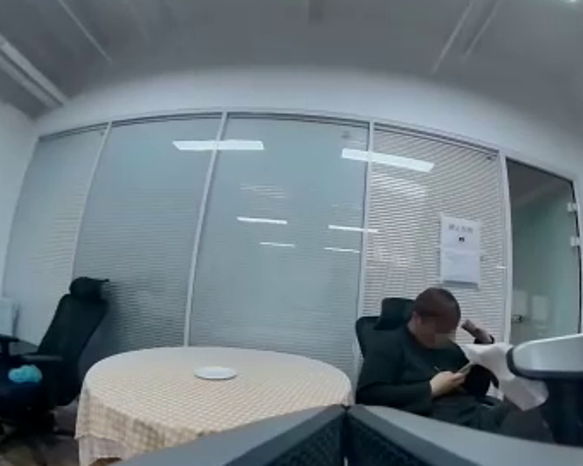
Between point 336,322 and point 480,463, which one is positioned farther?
point 336,322

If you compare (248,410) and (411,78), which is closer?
(248,410)

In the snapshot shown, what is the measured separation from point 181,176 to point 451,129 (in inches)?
80.41

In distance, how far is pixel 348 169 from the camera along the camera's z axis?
5.752ft

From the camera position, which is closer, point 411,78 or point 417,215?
point 417,215

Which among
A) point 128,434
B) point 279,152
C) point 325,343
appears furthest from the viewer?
point 279,152

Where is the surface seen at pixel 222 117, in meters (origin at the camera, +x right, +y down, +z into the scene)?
(-0.525, -0.872, 1.943)

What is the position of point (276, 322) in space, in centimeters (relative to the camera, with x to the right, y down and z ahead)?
(-10.3, 53.9, 151.9)

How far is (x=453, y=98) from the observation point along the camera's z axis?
1.852m

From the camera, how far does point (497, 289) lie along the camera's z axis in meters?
1.424

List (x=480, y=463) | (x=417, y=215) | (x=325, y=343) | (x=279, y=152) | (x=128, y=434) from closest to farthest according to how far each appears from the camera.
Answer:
(x=480, y=463) < (x=128, y=434) < (x=325, y=343) < (x=417, y=215) < (x=279, y=152)

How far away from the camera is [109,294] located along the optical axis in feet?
5.446

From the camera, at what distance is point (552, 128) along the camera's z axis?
1.742 meters

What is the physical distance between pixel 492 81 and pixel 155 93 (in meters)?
2.968

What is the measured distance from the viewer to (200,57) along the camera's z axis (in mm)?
2140

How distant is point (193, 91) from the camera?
2.034 metres

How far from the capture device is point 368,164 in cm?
175.3

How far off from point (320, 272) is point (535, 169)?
207.7cm

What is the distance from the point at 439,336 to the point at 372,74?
6.621 feet

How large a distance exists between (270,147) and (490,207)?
165.8 cm

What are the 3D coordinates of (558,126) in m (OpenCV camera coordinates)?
(2.533, -1.210, 1.744)

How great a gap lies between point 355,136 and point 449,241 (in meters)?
0.994

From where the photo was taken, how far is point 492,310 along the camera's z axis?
1390mm
